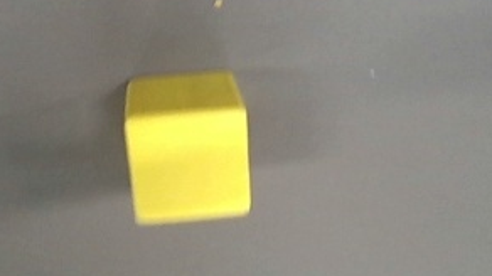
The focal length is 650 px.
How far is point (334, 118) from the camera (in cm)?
31.4
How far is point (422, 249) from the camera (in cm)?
34.3
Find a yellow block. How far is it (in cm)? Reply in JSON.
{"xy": [187, 147], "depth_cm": 26.3}
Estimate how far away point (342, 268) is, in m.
0.345
